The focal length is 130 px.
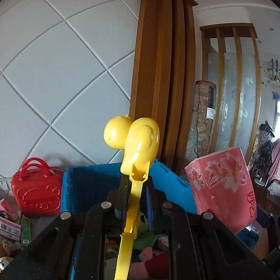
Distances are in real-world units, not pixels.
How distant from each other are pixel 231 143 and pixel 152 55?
104.3 centimetres

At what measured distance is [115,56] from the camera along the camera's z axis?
2.104 ft

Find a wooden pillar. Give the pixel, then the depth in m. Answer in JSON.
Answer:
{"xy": [161, 75], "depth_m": 0.679}

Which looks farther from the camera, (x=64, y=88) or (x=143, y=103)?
(x=143, y=103)

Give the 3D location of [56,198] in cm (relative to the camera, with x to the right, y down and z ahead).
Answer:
(-38.7, 26.7, 47.8)

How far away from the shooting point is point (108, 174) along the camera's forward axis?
1.773 ft

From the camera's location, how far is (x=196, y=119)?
104.5 cm

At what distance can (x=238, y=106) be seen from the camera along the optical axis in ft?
3.18

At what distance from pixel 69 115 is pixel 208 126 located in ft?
3.49

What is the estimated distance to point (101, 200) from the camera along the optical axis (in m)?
0.54

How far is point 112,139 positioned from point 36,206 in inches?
24.73

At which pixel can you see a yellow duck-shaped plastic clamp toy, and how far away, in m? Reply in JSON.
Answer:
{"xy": [136, 140], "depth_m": 0.103}

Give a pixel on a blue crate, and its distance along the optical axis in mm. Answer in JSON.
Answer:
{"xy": [84, 185], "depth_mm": 500}

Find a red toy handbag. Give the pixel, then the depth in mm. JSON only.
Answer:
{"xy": [37, 189], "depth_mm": 417}

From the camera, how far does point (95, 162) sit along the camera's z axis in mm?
754

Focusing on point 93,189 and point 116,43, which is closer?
point 93,189

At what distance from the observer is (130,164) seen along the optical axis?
0.10 meters

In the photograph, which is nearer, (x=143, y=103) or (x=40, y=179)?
(x=40, y=179)

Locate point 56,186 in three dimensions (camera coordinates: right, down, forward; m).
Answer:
(-0.365, 0.202, 0.475)

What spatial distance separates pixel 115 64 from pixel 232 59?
3.950ft

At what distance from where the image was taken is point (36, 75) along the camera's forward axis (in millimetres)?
431
